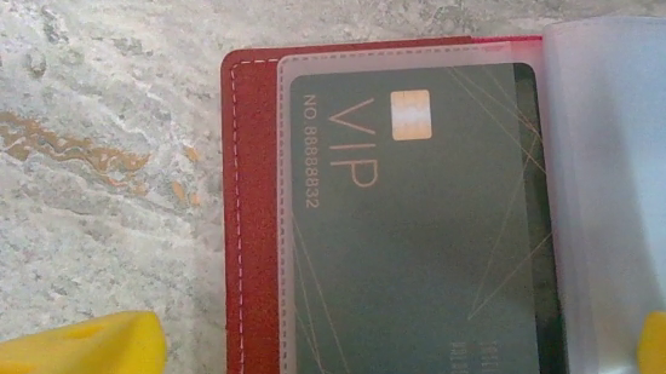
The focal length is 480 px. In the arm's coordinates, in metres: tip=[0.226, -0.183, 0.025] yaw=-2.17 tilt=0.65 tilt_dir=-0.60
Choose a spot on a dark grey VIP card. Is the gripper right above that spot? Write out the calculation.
Dark grey VIP card: at (431, 346)
Spot straight below the gripper: (400, 333)
Error right in the image ≈ 0.007 m
Error up in the image ≈ -0.003 m
Image right, in the arm's axes = (cos(yaw), sin(yaw)) = (cos(-2.17), sin(-2.17)) = (-0.564, -0.826)
Image up, in the arm's axes = (-sin(yaw), cos(yaw)) = (0.826, -0.564)
Move = error right * image right + error up * image up = 0.007 * (-0.564, -0.826) + (-0.003) * (0.826, -0.564) = (-0.006, -0.004) m
Goal = tip + move = (0.226, -0.183) + (-0.006, -0.004) = (0.220, -0.187) m
Length of the move = sqrt((-0.006)^2 + (-0.004)^2) = 0.007 m
Lined up (within 0.02 m)? 0.007 < 0.02, so yes
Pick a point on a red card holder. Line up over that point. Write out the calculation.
Red card holder: at (248, 72)
Spot straight below the gripper: (400, 333)
Error right in the image ≈ -0.036 m
Error up in the image ≈ 0.059 m
Image right, in the arm's axes = (cos(yaw), sin(yaw)) = (cos(-2.17), sin(-2.17)) = (-0.564, -0.826)
Image up, in the arm's axes = (-sin(yaw), cos(yaw)) = (0.826, -0.564)
Move = error right * image right + error up * image up = -0.036 * (-0.564, -0.826) + 0.059 * (0.826, -0.564) = (0.069, -0.004) m
Goal = tip + move = (0.226, -0.183) + (0.069, -0.004) = (0.295, -0.187) m
Length of the move = sqrt(0.069^2 + (-0.004)^2) = 0.069 m
Lined up already (within 0.02 m)? 0.069 >= 0.02, so no
